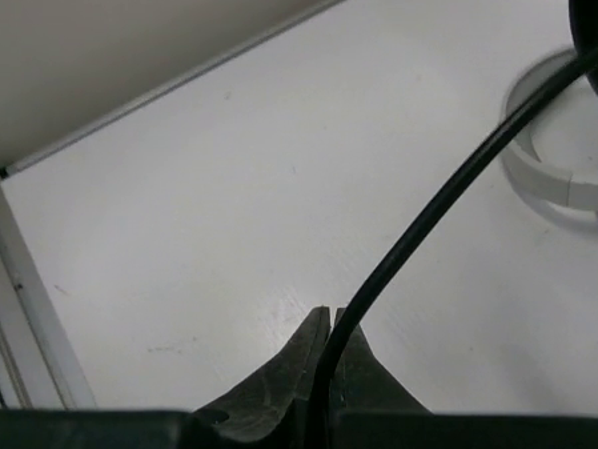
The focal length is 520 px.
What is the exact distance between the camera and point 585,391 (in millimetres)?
356

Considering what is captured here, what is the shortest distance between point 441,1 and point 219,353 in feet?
1.521

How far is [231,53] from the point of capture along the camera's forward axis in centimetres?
61.2

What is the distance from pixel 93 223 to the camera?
51.0 centimetres

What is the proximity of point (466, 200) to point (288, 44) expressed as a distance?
11.07 inches

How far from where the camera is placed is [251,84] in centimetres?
57.7

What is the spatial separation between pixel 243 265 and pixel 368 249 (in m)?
0.109

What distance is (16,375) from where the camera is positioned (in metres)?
0.445

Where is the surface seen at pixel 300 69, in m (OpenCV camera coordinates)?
(0.003, -0.166, 0.577)

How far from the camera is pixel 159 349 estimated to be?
1.412 feet

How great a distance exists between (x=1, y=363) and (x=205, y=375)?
17.8cm

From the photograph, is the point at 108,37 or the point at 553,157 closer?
the point at 553,157

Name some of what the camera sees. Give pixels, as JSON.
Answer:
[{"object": "cable", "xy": [448, 193]}]

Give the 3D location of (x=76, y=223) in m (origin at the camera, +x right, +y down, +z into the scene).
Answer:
(-0.207, 0.000, 0.513)

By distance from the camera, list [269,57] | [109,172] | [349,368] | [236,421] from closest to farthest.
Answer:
[236,421] < [349,368] < [109,172] < [269,57]

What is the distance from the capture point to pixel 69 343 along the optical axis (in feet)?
1.469

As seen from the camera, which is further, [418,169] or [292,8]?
[292,8]

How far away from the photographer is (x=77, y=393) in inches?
16.64
